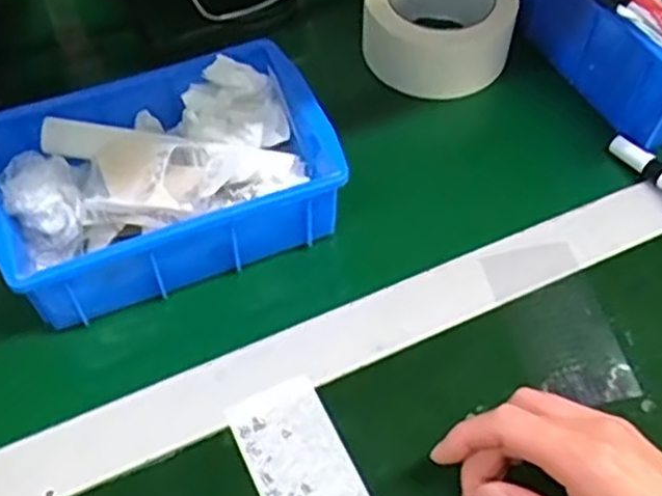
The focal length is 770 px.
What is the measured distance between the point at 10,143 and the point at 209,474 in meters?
0.240

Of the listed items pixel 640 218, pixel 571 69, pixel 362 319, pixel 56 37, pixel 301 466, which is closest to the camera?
pixel 301 466

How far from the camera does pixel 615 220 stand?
501mm

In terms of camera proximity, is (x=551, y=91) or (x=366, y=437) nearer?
(x=366, y=437)

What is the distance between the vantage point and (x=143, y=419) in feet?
1.405

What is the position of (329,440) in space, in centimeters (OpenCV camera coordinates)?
(0.0, 10.4, 41.7)

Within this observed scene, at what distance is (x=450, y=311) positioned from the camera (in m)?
0.464

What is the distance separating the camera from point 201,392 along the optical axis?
17.27 inches

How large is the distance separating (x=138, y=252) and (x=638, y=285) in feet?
0.984

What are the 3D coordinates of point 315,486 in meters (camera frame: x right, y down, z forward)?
(-0.008, 0.125, 0.404)

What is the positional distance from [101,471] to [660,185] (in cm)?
39.0

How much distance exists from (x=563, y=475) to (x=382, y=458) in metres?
0.106

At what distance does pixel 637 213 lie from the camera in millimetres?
504

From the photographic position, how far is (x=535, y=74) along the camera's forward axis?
0.566 meters

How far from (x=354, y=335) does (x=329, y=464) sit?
3.03 inches

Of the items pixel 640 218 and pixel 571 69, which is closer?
pixel 640 218

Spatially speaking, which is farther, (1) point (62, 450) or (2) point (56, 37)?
(2) point (56, 37)

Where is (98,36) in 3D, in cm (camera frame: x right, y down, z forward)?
(-19.1, -17.4, 63.5)

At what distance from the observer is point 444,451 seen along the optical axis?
1.224ft

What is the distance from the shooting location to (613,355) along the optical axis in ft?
1.454

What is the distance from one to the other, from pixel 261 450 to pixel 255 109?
218 millimetres

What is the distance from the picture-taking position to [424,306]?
46.5cm

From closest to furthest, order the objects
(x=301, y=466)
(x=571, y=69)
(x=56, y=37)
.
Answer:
(x=301, y=466), (x=571, y=69), (x=56, y=37)
